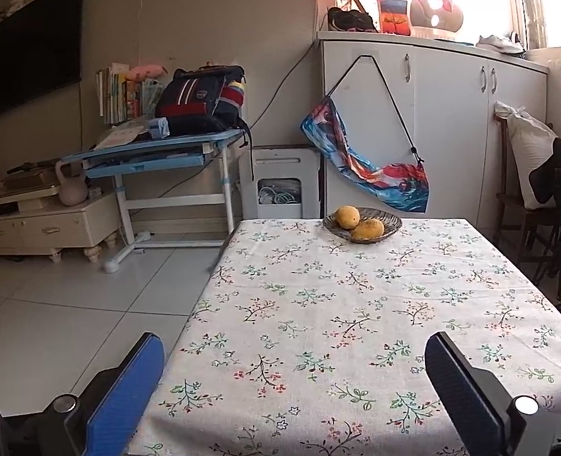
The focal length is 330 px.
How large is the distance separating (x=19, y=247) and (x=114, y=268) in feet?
2.61

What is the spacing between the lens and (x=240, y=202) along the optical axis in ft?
5.17

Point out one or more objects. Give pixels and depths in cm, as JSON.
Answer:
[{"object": "blue desk", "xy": [157, 154], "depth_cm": 124.1}, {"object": "floral tablecloth", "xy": [347, 314], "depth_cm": 38.2}]

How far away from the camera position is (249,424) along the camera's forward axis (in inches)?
9.28

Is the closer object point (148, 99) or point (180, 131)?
point (180, 131)

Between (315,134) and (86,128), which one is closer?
(315,134)

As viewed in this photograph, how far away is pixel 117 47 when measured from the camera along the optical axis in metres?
1.44

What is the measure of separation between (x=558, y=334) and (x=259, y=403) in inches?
14.11

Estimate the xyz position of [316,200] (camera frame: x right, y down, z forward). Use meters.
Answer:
(0.163, -0.127, 1.476)

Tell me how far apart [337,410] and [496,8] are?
217.9 centimetres

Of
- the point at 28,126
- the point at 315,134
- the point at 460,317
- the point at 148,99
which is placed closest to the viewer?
the point at 460,317

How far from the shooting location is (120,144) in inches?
46.28

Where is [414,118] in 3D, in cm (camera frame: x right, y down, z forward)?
(58.8, -49.3, 130.2)

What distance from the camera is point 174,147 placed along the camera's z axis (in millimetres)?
1209

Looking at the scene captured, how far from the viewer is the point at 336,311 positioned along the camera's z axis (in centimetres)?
39.0

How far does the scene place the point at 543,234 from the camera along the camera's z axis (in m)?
1.24

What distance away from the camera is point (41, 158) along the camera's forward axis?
170.1cm

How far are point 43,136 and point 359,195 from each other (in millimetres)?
1974
